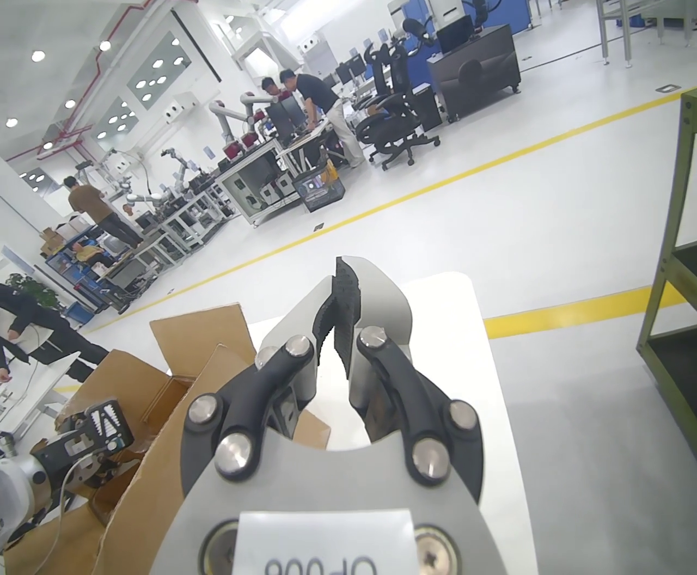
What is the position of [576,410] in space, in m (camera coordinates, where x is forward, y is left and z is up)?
(0.743, -0.743, -0.402)

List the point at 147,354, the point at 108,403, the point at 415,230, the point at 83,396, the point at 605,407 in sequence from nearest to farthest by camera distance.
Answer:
1. the point at 108,403
2. the point at 83,396
3. the point at 605,407
4. the point at 415,230
5. the point at 147,354

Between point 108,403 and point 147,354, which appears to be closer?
point 108,403

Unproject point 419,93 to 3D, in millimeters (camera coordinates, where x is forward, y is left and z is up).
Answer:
(2753, -897, 2054)

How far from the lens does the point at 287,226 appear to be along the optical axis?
10.596 ft

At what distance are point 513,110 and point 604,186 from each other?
174.4 cm

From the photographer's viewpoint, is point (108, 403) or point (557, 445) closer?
point (108, 403)

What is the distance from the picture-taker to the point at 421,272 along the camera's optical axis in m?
1.51

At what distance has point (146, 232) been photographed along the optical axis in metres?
4.83

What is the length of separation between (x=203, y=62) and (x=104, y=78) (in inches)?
89.29

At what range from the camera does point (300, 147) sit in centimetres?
306.0

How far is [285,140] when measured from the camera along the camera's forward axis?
313.0 centimetres

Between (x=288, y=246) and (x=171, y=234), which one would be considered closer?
(x=288, y=246)

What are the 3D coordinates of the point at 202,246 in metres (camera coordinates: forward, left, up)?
(4.842, 2.525, 0.629)

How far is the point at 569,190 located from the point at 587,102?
1.32 meters

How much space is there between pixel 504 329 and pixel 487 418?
0.86m

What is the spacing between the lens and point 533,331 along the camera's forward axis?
97.6cm

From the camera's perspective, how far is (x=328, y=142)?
336.2cm

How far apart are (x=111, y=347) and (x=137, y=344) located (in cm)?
83.2

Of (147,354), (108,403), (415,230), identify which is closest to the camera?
(108,403)

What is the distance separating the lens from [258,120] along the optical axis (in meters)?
3.40

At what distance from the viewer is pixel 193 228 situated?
15.939ft

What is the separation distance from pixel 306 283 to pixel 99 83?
23.781 ft
